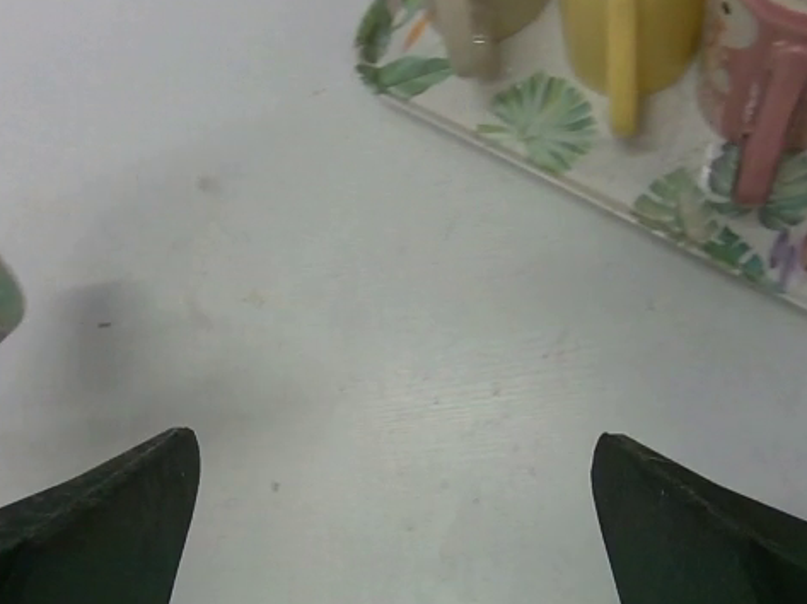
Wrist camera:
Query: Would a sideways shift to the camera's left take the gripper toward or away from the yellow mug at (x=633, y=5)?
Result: away from
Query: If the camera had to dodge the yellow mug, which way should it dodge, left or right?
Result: left
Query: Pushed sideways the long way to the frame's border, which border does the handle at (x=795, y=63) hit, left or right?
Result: left
